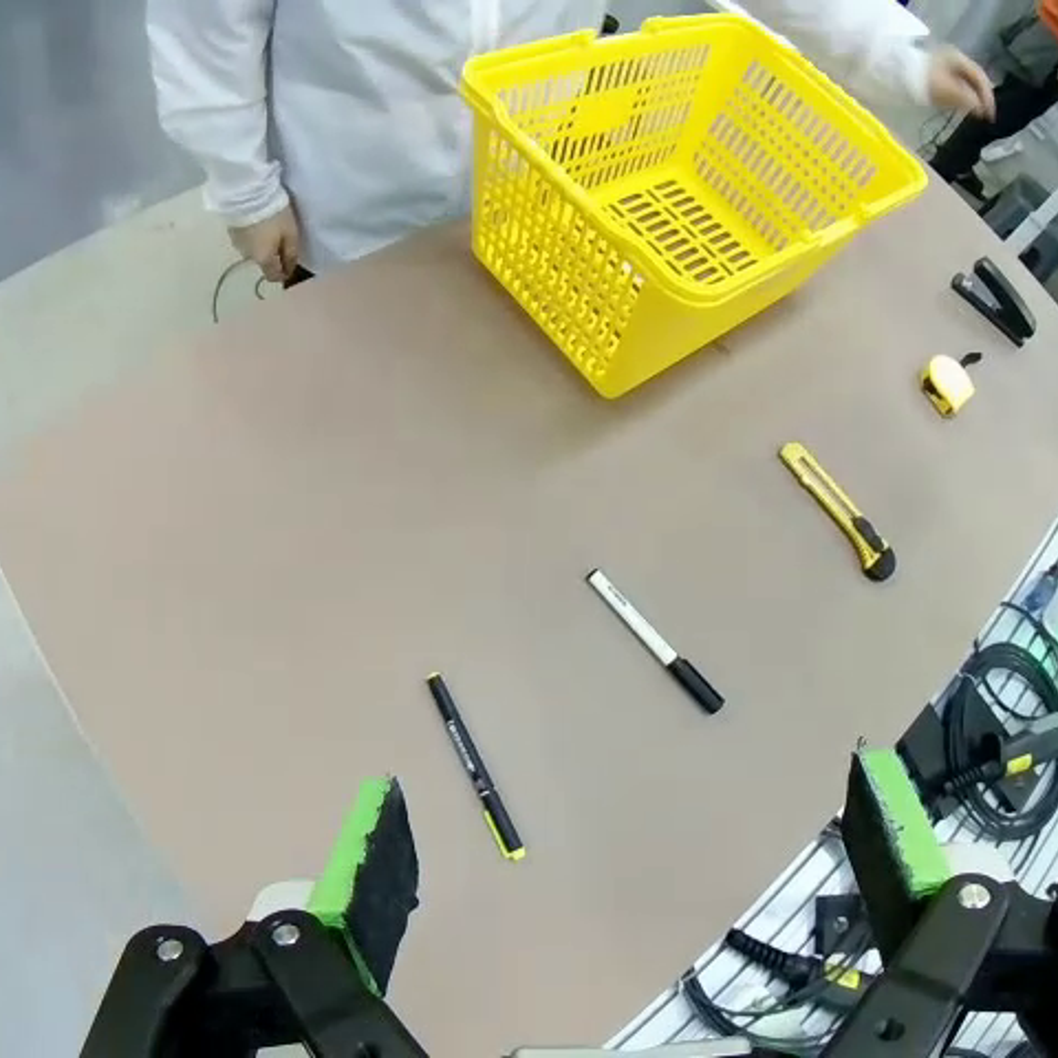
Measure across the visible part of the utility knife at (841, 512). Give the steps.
Actual size ≈ 14.4 cm
Opposite edges: (791, 443), (889, 576)
Size in pixels = sqrt((889 - 791)^2 + (576 - 443)^2) = 165 px
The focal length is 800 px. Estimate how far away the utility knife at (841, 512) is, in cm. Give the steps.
Distance from the camera = focal length * actual size / size in pixels = 800 * 14.4 / 165 = 69.8 cm
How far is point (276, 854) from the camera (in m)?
0.453
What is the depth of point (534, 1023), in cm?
45.2
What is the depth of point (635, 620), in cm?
57.7
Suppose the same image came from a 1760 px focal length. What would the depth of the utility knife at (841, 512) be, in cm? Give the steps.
Distance from the camera = focal length * actual size / size in pixels = 1760 * 14.4 / 165 = 153.6 cm
